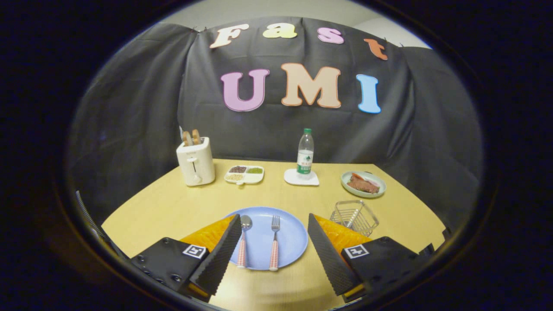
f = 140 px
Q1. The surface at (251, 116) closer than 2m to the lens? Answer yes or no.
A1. Yes.

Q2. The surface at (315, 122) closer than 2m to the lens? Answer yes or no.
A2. Yes.

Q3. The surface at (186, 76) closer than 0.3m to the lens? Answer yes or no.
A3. No.

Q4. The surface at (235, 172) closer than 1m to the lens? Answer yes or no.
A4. Yes.

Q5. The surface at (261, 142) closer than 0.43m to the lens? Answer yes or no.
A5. No.

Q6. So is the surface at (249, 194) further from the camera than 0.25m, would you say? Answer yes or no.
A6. Yes.

